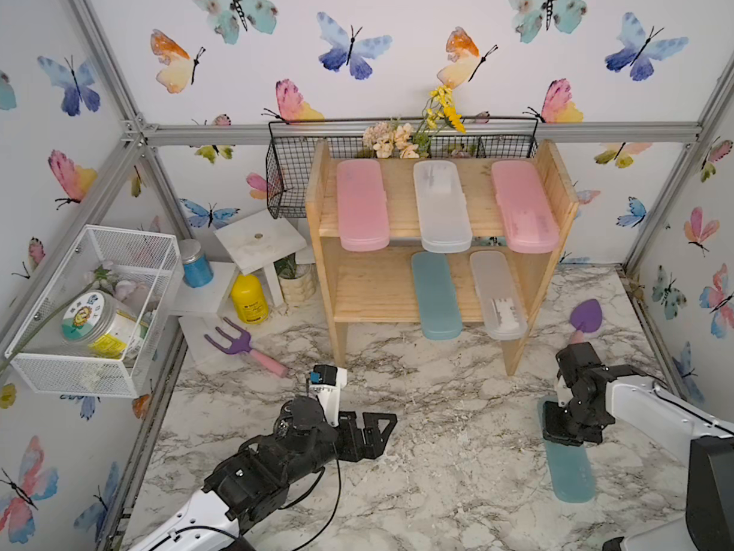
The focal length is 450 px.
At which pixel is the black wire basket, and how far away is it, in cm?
(290, 140), 94.3 cm
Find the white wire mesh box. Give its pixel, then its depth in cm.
(96, 328), 63.4 cm
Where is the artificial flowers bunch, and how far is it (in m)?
(386, 140), 0.839 m
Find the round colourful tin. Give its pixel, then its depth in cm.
(90, 315), 64.4 cm
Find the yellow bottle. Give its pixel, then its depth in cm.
(248, 301), 103.5 cm
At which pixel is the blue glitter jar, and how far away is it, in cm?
(198, 270), 96.2 cm
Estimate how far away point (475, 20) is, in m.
0.826
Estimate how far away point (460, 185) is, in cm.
74.3
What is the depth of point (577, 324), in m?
1.114
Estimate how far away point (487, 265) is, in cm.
92.8
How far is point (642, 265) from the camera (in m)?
1.225
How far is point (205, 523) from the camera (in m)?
0.509
